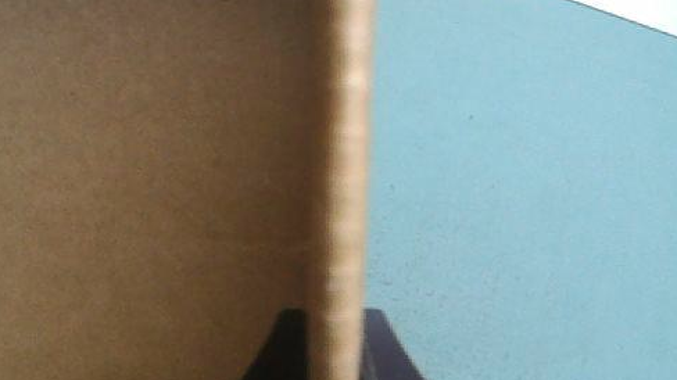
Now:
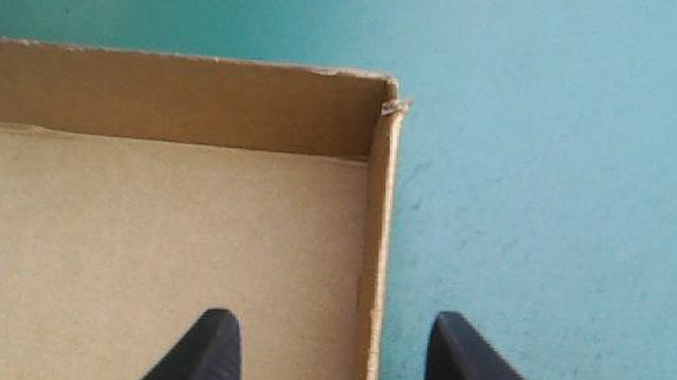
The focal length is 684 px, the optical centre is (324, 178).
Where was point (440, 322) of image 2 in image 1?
on the gripper
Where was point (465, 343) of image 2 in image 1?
on the gripper
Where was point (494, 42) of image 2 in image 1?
hidden
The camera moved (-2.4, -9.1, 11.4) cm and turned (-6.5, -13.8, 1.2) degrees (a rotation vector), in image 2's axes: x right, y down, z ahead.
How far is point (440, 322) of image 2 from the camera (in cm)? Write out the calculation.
Match in image 1: it moves with the camera, so can't triangulate
Estimated depth ≈ 11.5 cm
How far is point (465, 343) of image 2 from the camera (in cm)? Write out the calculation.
Match in image 1: it moves with the camera, so can't triangulate
Estimated depth ≈ 10.6 cm
